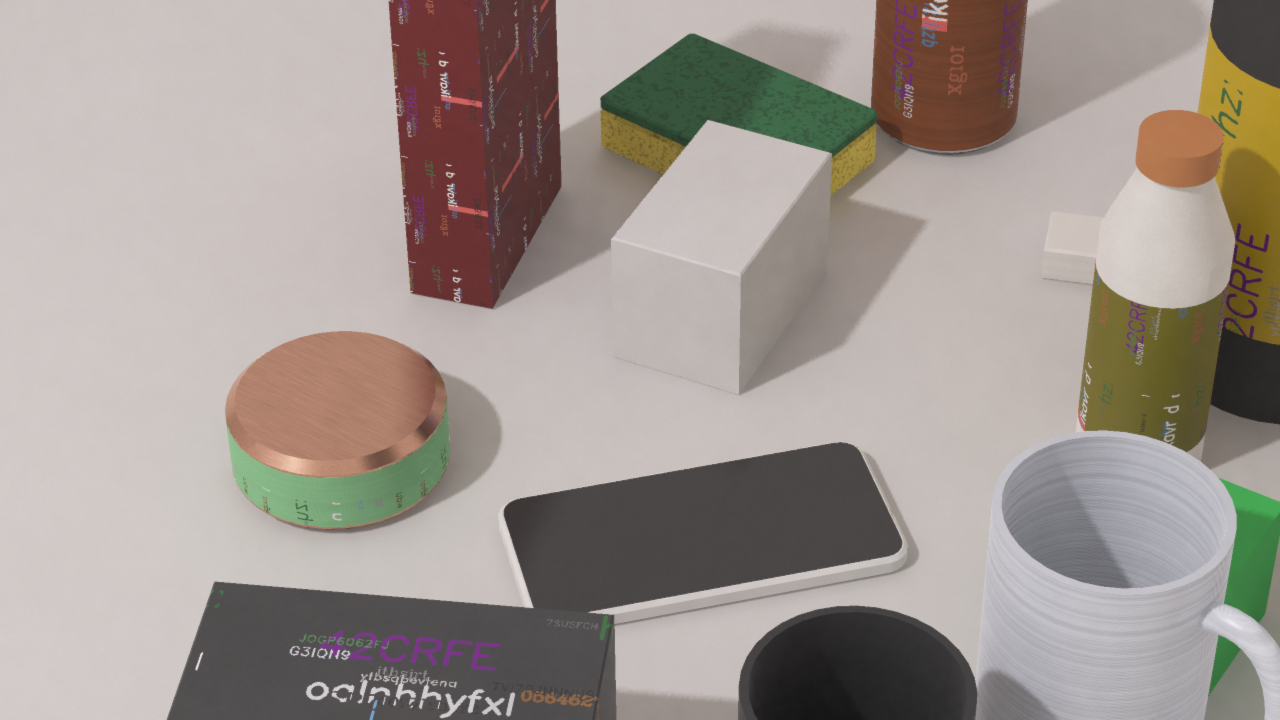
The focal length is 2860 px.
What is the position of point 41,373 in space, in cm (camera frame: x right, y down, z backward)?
(-24.3, 0.5, -116.2)

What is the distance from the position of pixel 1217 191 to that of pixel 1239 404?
12.6cm

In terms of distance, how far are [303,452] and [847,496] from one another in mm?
207

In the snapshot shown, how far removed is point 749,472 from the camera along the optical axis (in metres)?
1.100

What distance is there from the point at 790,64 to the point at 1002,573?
1.500ft

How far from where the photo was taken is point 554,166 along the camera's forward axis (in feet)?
4.070

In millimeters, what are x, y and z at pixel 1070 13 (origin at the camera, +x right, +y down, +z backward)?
(205, -165, -1363)

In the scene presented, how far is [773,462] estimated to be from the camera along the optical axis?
3.623 feet

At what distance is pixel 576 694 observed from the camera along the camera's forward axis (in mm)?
922

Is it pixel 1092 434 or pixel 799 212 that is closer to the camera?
pixel 1092 434

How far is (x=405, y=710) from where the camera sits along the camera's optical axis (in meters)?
0.917

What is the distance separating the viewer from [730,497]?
1.089 m

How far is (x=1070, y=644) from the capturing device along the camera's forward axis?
91.7 centimetres

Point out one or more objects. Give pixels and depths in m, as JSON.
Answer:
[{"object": "sponge", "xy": [732, 98], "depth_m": 1.262}, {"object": "can", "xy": [338, 430], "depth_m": 1.080}]

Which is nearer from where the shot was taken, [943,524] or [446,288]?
[943,524]

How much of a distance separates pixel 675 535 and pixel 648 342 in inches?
4.27

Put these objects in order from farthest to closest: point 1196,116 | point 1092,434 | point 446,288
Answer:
point 446,288 > point 1196,116 > point 1092,434

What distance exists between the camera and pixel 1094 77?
132.1 cm
